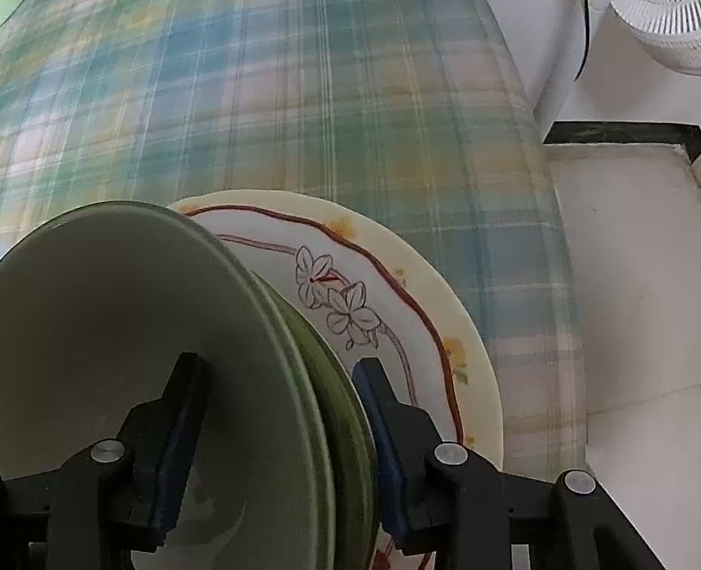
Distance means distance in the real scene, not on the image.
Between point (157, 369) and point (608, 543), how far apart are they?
0.388 ft

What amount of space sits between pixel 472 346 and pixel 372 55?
18.5 cm

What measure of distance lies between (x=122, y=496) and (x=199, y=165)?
20.4 centimetres

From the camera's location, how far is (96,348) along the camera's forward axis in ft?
0.37

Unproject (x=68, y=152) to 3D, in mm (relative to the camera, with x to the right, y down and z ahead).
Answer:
(-193, -91, 252)

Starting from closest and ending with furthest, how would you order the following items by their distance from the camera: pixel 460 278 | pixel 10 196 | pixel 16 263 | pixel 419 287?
pixel 16 263
pixel 419 287
pixel 460 278
pixel 10 196

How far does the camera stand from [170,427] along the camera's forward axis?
8.1 cm

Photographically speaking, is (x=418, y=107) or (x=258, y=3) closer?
(x=418, y=107)

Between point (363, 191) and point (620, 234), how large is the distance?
962 mm

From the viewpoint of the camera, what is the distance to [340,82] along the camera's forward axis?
23.7 centimetres

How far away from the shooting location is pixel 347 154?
224 mm

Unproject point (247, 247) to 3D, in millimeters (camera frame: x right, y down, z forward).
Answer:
(-39, -14, 163)

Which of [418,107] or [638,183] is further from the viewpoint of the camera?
[638,183]

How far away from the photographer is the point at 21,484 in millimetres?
62

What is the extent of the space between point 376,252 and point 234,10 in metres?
0.23

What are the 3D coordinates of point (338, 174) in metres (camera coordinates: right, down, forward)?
(-0.005, -0.056, 0.221)

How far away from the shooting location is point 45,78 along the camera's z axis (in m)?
0.28

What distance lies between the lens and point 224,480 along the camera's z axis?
11.1 centimetres

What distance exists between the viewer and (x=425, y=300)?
14.9 cm

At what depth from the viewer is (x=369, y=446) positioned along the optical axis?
0.09 m

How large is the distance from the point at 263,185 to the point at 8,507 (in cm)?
19.4

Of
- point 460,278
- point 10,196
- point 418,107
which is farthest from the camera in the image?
point 10,196

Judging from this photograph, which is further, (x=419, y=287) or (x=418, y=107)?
(x=418, y=107)
